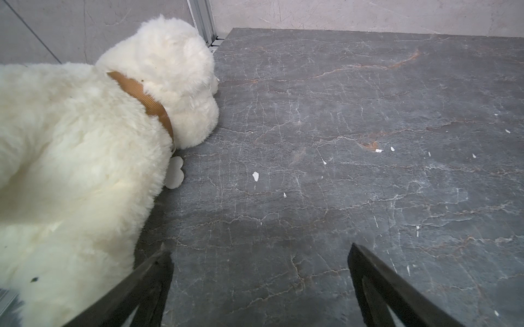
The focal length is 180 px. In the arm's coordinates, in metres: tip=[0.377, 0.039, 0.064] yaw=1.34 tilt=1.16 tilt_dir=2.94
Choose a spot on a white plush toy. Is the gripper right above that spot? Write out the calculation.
White plush toy: at (85, 155)
Spot straight below the gripper: (266, 277)
Offset right in the picture ≈ -0.105 m
Offset up in the picture ≈ 0.049 m
Picture right, in the arm's axes = (cos(yaw), sin(yaw)) = (cos(1.34), sin(1.34)) = (0.229, 0.973)
Picture up, in the arm's axes = (-sin(yaw), cos(yaw)) = (-0.973, 0.229)
Move = offset right × picture right + offset up × picture up = -0.105 × (0.229, 0.973) + 0.049 × (-0.973, 0.229) = (-0.072, -0.091) m
Target = tip + move = (0.377, 0.039) + (-0.072, -0.091) = (0.305, -0.052) m
Length of the move = √((-0.072)² + (-0.091)²) = 0.116 m
Lined up (within 0.02 m)? 0.116 ≥ 0.02, so no
